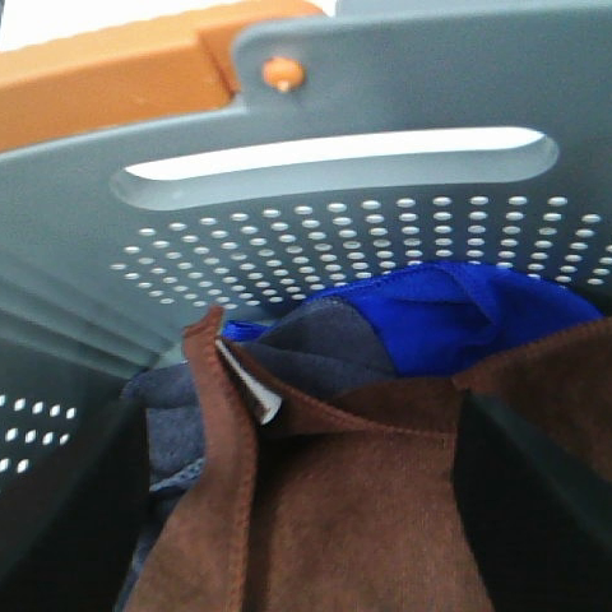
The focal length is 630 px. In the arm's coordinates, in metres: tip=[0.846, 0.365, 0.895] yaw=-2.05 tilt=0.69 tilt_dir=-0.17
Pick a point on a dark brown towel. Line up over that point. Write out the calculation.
Dark brown towel: pixel (365, 510)
Where the gripper would land: (357, 452)
Error right in the picture: about 0.002 m
Error up in the picture: about -0.017 m
Picture right, in the arm's axes = (cos(yaw), sin(yaw)) = (cos(-2.05), sin(-2.05)) = (-0.461, -0.887)
Picture up, in the arm's axes = (-sin(yaw), cos(yaw)) = (0.887, -0.461)
Move = error right * picture right + error up * picture up = 0.002 * (-0.461, -0.887) + (-0.017) * (0.887, -0.461) = (-0.016, 0.006) m
Target = tip + move = (0.846, 0.365) + (-0.016, 0.006) = (0.830, 0.371) m
Distance to move = sqrt((-0.016)^2 + 0.006^2) = 0.017 m
Lined up before moving (within 0.02 m)? 0.017 < 0.02, so yes
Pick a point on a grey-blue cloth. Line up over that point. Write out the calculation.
Grey-blue cloth: pixel (170, 439)
Where the gripper would land: (357, 452)
Error right in the picture: about -0.075 m
Error up in the picture: about 0.006 m
Picture right, in the arm's axes = (cos(yaw), sin(yaw)) = (cos(-2.05), sin(-2.05)) = (-0.461, -0.887)
Picture up, in the arm's axes = (-sin(yaw), cos(yaw)) = (0.887, -0.461)
Move = error right * picture right + error up * picture up = -0.075 * (-0.461, -0.887) + 0.006 * (0.887, -0.461) = (0.040, 0.064) m
Target = tip + move = (0.846, 0.365) + (0.040, 0.064) = (0.886, 0.429) m
Distance to move = sqrt(0.040^2 + 0.064^2) = 0.075 m
Lined up before moving (within 0.02 m)? 0.075 >= 0.02, so no
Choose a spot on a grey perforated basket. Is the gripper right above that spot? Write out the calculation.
Grey perforated basket: pixel (431, 91)
Where the gripper would land: (357, 452)
Error right in the picture: about 0.028 m
Error up in the picture: about 0.076 m
Picture right, in the arm's axes = (cos(yaw), sin(yaw)) = (cos(-2.05), sin(-2.05)) = (-0.461, -0.887)
Picture up, in the arm's axes = (-sin(yaw), cos(yaw)) = (0.887, -0.461)
Move = error right * picture right + error up * picture up = 0.028 * (-0.461, -0.887) + 0.076 * (0.887, -0.461) = (0.055, -0.060) m
Target = tip + move = (0.846, 0.365) + (0.055, -0.060) = (0.901, 0.305) m
Distance to move = sqrt(0.055^2 + (-0.060)^2) = 0.081 m
Lined up (within 0.02 m)? 0.081 >= 0.02, so no
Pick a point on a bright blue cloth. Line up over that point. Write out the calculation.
Bright blue cloth: pixel (455, 313)
Where the gripper would land: (357, 452)
Error right in the picture: about 0.033 m
Error up in the picture: about 0.051 m
Picture right, in the arm's axes = (cos(yaw), sin(yaw)) = (cos(-2.05), sin(-2.05)) = (-0.461, -0.887)
Picture up, in the arm's axes = (-sin(yaw), cos(yaw)) = (0.887, -0.461)
Move = error right * picture right + error up * picture up = 0.033 * (-0.461, -0.887) + 0.051 * (0.887, -0.461) = (0.030, -0.053) m
Target = tip + move = (0.846, 0.365) + (0.030, -0.053) = (0.876, 0.312) m
Distance to move = sqrt(0.030^2 + (-0.053)^2) = 0.061 m
Lined up before moving (within 0.02 m)? 0.061 >= 0.02, so no
